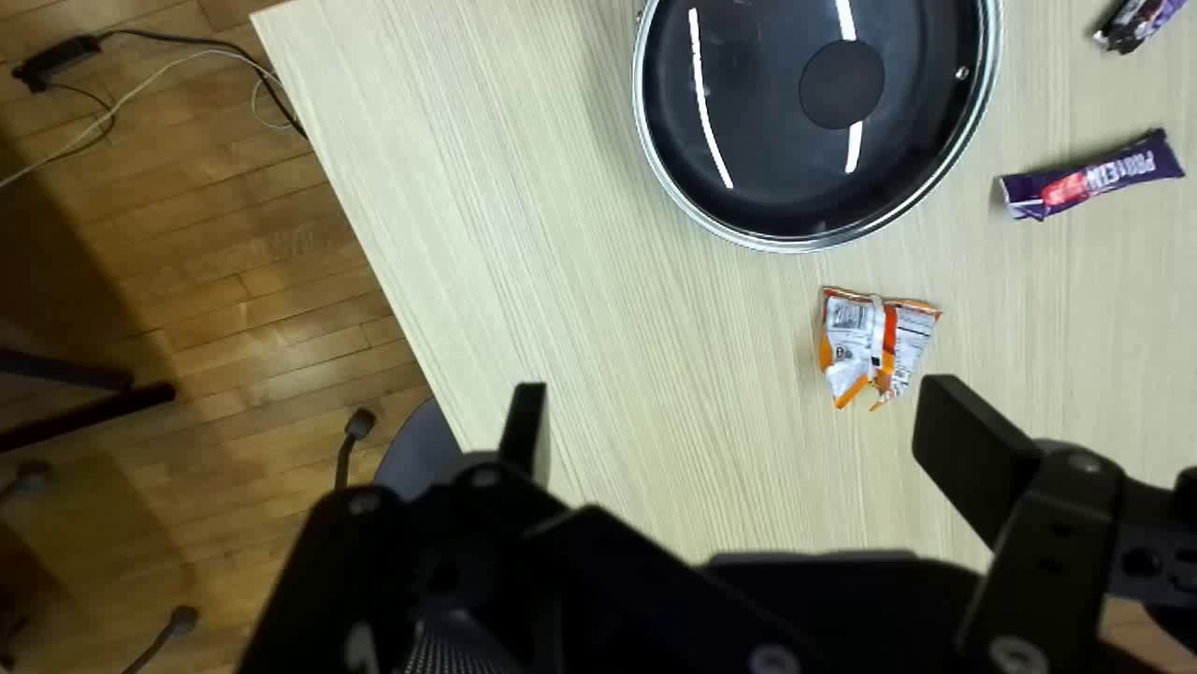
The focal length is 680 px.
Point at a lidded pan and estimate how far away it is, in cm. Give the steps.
Pixel: (766, 130)
Endpoints: (637, 126), (976, 126)
Size in pixels = 976 - 637 = 339 px
Real size ≈ 27.4 cm
Depth = focal length · real size / size in pixels = 680 · 27.4 / 339 = 55.0 cm
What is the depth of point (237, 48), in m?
1.19
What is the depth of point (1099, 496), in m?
0.10
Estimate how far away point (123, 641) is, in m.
1.80
